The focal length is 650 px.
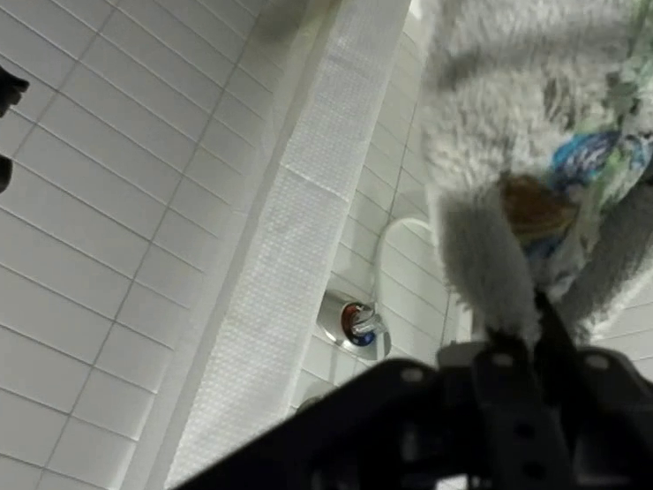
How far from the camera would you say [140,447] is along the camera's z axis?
3.041 ft

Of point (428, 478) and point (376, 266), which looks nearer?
point (428, 478)

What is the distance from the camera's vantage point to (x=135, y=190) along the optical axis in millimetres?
1107

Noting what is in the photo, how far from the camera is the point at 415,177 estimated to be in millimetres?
1593

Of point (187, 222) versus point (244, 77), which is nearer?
point (187, 222)

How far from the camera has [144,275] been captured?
1.066 metres

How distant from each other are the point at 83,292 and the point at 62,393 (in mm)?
150

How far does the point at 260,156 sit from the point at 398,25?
367 mm

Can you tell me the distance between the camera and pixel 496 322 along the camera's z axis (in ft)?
0.461

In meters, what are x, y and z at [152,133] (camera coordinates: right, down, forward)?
(-0.295, -0.190, 1.161)

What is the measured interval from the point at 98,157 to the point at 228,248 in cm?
25.1

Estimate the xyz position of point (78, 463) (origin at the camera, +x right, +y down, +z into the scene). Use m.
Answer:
(-0.334, 0.298, 0.913)

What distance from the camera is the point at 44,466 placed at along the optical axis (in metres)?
0.890

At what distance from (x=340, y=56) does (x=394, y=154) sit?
1.569 ft

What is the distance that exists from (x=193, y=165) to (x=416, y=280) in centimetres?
58.6

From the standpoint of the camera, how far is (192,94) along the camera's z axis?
1.241 meters

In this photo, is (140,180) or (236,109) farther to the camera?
(236,109)

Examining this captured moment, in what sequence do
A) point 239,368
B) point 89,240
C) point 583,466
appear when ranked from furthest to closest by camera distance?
point 89,240 > point 239,368 > point 583,466

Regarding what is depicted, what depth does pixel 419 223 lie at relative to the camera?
153.3 cm

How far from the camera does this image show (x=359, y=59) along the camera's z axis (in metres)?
1.146

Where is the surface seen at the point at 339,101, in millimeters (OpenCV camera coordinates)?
(23, -237, 1085)

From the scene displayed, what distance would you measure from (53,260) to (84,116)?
0.827 feet

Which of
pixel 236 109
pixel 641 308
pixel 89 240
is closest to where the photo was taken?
pixel 89 240
